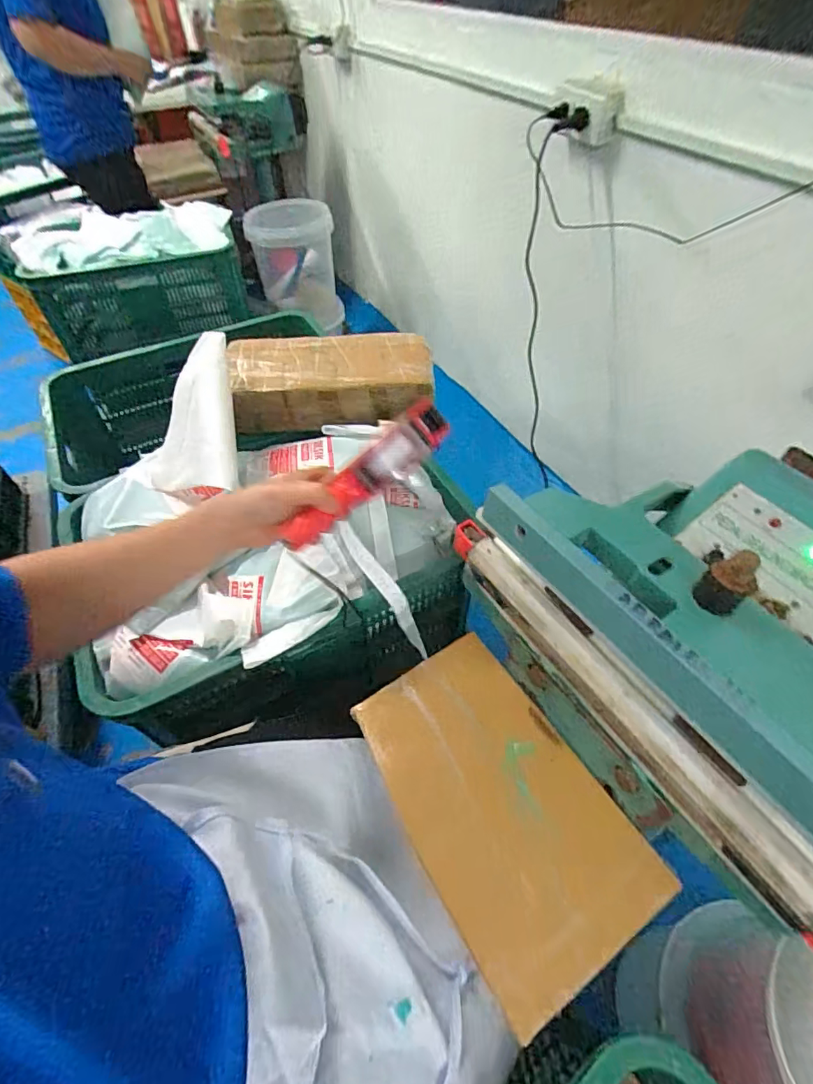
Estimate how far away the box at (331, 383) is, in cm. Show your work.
Endpoints: (230, 387), (434, 378)
Physical size ≈ 32.3 cm
Size in the image = √((434 - 230)² + (387 - 378)²) = 204 px
Focal length ≈ 500 px
Distance from the camera = focal length × physical size / size in the image = 500 × 32.3 / 204 = 79.2 cm
